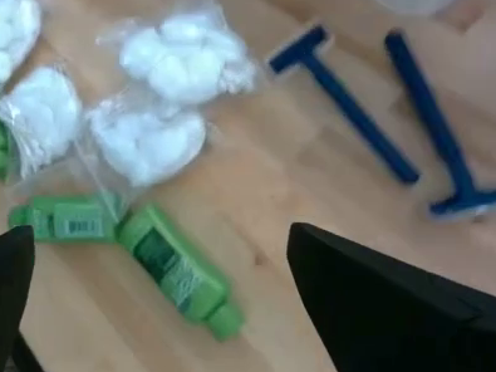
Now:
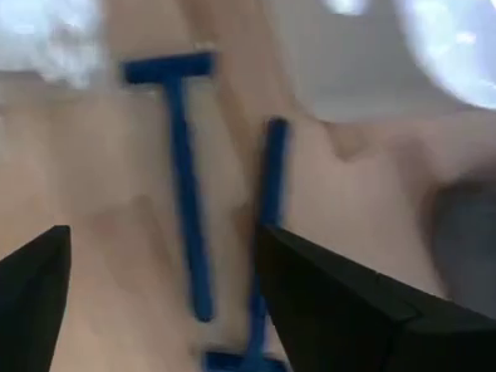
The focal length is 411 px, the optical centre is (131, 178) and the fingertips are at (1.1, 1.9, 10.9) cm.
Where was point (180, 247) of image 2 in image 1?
[367, 146]
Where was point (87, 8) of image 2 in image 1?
[234, 45]
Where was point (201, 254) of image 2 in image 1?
[386, 143]
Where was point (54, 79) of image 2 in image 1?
[236, 89]
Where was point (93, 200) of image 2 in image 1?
[292, 145]
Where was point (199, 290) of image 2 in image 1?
[394, 162]
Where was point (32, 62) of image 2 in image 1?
[220, 86]
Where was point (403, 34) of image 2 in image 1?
out of view
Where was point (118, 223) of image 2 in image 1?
[316, 151]
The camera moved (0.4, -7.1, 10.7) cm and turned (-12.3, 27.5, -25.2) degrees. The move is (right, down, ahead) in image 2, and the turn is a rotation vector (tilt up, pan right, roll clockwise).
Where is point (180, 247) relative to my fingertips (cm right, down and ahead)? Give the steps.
Same point in image 1: (367, 146)
Lens distortion: small
Corrected for the turn = (367, 146) rotated by (12.3, -27.5, 25.2) degrees = (165, 119)
Shift in y = 119 − 247 = -128 px
Pixels from centre = 119 − 178 = -59 px
Depth = (focal length × move down − pixels from centre × move ahead) ÷ shift = (411 × (-7.1) − (-59) × 10.7) ÷ (-128) = (-2918.1 − (-631.3)) ÷ (-128) = -2286.8 ÷ (-128) = 17.9 cm
Right of the camera = (x − centre x) × depth ÷ focal length = (180 − 131) × 17.9 ÷ 411 = 2.1 cm
Down from the camera = (y − centre y) × depth ÷ focal length = (247 − 178) × 17.9 ÷ 411 = 3.0 cm
From the fingertips = (right, down, depth) − fingertips = (2.1, 3.0, 17.9) − (1.1, 1.9, 10.9) = (1.0, 1.1, 7.0) cm
Between the fingers? no
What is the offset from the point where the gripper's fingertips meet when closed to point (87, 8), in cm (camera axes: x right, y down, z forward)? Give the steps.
Same point in image 1: (234, 45)
Lens distortion: too large to triangulate
Depth by eye ≈ 15.6 cm
Right of the camera = (x − centre x) × depth ÷ focal length = (87 − 131) × 15.6 ÷ 411 = -1.7 cm
Down from the camera = (y − centre y) × depth ÷ focal length = (8 − 178) × 15.6 ÷ 411 = -6.5 cm
From the fingertips = (right, down, depth) − fingertips = (-1.7, -6.5, 15.6) − (1.1, 1.9, 10.9) = (-2.8, -8.4, 4.7) cm
Between the fingers? no
